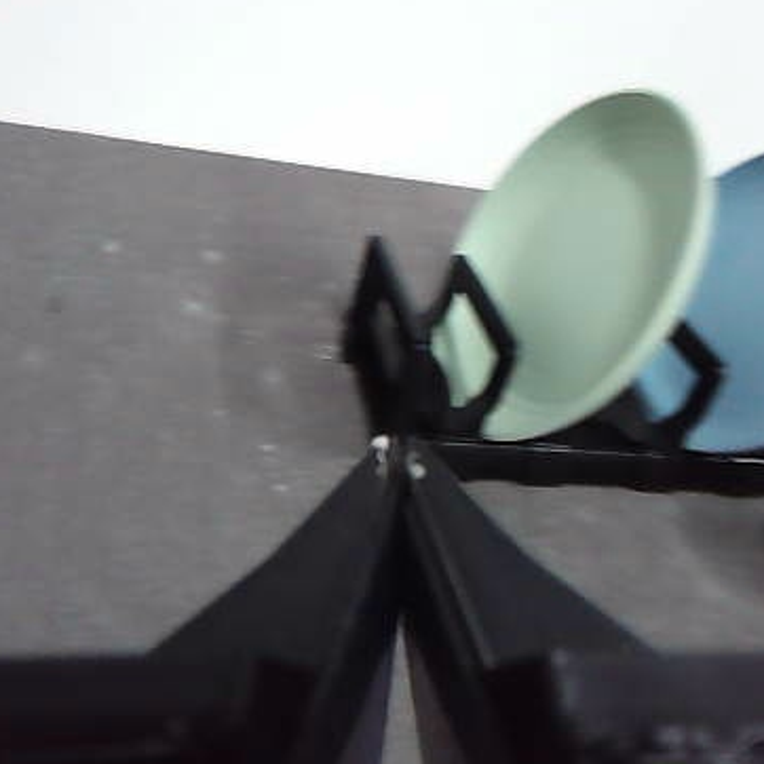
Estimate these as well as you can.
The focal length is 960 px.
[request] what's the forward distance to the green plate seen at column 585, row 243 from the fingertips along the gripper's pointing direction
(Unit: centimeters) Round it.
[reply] Ignoring sideways offset, the green plate seen at column 585, row 243 is ahead of the fingertips along the tool axis by 39 centimeters.
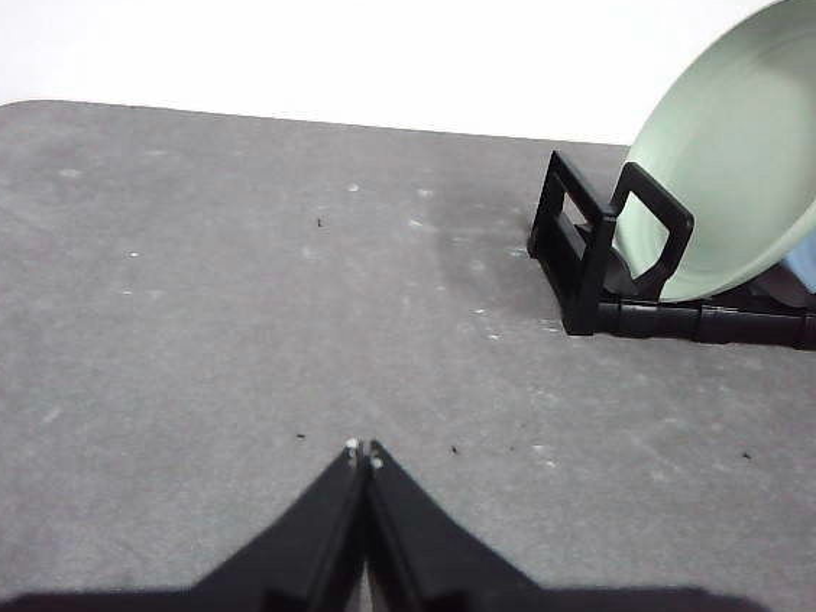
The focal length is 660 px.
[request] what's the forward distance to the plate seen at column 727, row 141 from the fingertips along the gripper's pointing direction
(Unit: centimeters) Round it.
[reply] Ignoring sideways offset, the plate seen at column 727, row 141 is ahead of the fingertips along the tool axis by 34 centimeters.
